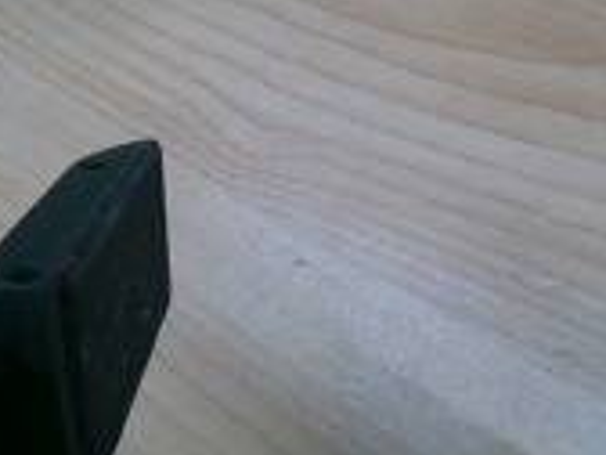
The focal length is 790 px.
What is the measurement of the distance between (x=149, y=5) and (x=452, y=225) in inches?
3.76

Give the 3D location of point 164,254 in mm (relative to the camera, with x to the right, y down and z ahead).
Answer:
(-18, 3, 104)

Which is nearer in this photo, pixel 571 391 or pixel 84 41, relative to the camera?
pixel 571 391

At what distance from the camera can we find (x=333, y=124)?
16.8 centimetres

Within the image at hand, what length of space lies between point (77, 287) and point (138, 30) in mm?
129

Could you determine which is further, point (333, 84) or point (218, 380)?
point (333, 84)

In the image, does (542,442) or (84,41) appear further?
(84,41)

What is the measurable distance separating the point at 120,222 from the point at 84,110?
0.321 feet

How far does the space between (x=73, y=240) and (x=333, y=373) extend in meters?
0.071

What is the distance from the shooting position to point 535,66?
174 millimetres

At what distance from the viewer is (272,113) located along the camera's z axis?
0.560ft

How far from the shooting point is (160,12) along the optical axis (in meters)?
0.191

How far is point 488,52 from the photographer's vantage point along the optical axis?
177 millimetres

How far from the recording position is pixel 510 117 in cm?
16.6

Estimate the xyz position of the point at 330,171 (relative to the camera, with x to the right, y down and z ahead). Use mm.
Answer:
(6, -12, 161)

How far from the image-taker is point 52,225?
0.258 feet

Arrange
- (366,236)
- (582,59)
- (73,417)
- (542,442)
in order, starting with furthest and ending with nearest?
(582,59) > (366,236) > (542,442) > (73,417)

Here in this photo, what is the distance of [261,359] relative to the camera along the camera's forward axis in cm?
13.9

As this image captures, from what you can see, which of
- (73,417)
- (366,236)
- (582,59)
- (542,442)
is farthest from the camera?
(582,59)

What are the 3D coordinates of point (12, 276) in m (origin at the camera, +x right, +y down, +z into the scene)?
(-0.026, 0.004, 0.071)

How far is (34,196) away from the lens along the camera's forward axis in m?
0.162

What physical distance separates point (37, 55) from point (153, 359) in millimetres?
86

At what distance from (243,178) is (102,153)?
2.59 inches
